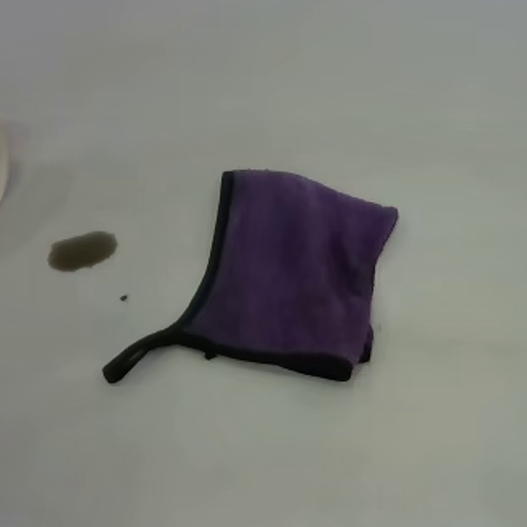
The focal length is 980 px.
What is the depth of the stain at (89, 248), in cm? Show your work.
Actual span ≈ 4.2 cm
Endpoints: (48, 261), (116, 241)
Apparent span = √((116 − 48)² + (261 − 241)²) = 71 px
Depth = focal length × actual span ÷ apparent span = 980 × 4.2 ÷ 71 = 58.0 cm
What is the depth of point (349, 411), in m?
0.530
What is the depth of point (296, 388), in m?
0.539
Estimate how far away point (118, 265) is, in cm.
58.8
